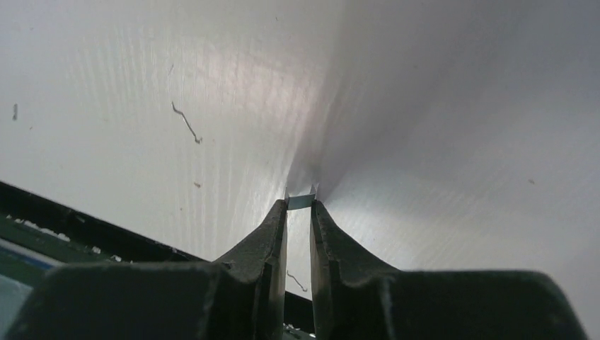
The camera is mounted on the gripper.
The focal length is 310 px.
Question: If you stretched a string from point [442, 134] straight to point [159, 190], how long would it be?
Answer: That's roughly 6 inches.

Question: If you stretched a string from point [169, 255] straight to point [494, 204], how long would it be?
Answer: That's roughly 8 inches.

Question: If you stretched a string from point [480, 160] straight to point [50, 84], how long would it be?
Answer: That's roughly 8 inches.

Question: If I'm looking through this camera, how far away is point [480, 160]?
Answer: 5 inches, roughly.

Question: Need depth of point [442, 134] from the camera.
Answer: Close to 5 inches.

